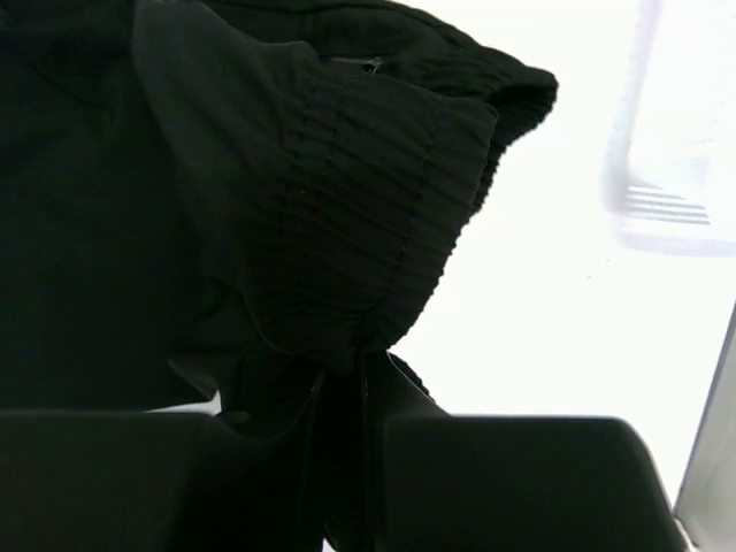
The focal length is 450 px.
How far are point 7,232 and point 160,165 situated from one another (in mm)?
86

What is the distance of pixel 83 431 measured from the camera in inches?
1.30

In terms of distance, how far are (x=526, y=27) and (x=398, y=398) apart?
1.027ft

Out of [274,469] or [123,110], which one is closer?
[274,469]

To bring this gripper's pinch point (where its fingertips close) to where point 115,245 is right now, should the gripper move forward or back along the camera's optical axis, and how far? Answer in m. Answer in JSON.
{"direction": "forward", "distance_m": 0.096}

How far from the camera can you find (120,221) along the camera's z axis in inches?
9.57

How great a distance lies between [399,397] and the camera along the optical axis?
0.285 ft

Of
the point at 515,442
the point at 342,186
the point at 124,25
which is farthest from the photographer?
the point at 124,25

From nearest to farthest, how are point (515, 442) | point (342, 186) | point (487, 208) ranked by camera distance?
1. point (515, 442)
2. point (342, 186)
3. point (487, 208)

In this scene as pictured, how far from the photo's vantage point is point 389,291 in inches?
4.61

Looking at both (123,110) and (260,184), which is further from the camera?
(123,110)

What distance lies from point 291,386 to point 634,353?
1.420ft

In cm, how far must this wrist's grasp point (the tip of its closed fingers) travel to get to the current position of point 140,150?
16.8

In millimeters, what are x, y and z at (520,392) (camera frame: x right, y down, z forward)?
(134, 97, 397)

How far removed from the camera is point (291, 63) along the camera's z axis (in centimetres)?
11.4

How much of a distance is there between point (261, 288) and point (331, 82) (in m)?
0.054

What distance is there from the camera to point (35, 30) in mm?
216

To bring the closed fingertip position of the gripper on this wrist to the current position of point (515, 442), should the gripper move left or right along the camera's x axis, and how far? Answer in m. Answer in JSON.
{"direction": "right", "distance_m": 0.017}

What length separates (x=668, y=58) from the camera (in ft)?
1.126

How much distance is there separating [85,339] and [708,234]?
1.671 feet

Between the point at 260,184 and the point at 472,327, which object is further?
the point at 472,327

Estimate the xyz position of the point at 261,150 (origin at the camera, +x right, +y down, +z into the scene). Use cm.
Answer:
(-2.8, -3.4, 11.6)

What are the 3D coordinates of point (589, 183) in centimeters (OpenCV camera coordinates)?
(17.7, -8.0, 35.8)

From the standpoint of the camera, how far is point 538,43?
312 millimetres

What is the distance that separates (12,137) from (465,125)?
0.239 metres

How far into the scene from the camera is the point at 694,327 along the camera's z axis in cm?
44.2

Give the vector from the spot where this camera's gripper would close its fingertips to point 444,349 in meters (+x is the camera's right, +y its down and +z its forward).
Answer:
(0.067, 0.036, 0.211)
